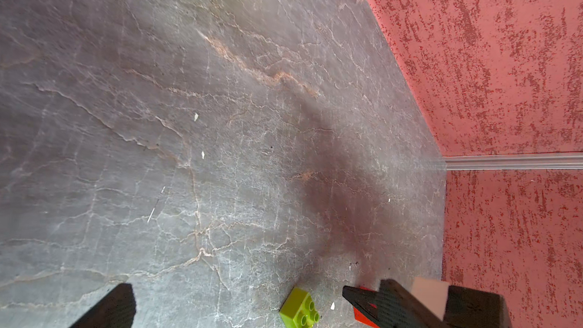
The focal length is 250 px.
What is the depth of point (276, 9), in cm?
27.7
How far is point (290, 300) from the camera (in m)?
0.262
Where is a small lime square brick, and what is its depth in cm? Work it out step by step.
Location: (300, 315)
Opposite edges: (283, 304), (315, 323)
Apparent size = √((315 − 283)² + (323 − 304)²) = 37 px
True size ≈ 3.9 cm
Distance = focal length × true size ÷ apparent size = 250 × 3.9 ÷ 37 = 26.4 cm
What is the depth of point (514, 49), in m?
0.472
